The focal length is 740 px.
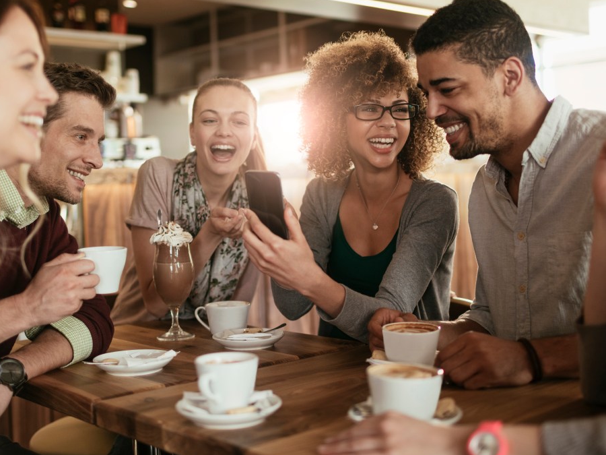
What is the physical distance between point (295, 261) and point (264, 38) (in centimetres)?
637

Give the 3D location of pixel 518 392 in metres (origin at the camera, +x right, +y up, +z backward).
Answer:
(0.36, -0.28, -1.27)

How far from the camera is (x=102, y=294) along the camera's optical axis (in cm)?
171

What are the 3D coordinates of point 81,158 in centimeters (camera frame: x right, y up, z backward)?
(-61, 19, -203)

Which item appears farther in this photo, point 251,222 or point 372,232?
point 372,232

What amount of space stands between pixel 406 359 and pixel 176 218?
1.31 m

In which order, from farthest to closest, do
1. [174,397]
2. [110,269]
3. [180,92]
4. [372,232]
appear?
[180,92] → [372,232] → [110,269] → [174,397]

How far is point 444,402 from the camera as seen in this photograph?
1146 mm

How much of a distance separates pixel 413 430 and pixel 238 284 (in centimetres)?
152

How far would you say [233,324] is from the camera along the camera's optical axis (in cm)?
184

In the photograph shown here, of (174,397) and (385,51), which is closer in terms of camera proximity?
(174,397)

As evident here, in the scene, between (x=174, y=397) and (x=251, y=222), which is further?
(x=251, y=222)

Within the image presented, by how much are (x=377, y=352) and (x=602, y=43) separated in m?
6.52

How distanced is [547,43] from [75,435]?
4955 mm

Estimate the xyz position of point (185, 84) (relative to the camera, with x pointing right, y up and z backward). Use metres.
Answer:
(-1.39, 1.68, -8.67)

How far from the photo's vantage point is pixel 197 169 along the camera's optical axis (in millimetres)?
2567

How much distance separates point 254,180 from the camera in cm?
188

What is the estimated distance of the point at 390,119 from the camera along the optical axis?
219cm

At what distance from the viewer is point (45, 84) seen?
1163 millimetres

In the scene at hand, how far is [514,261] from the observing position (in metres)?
1.74

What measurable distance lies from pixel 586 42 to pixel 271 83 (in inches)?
122

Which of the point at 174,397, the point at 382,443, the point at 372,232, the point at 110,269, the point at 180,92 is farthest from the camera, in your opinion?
the point at 180,92

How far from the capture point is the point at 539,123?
70.5 inches
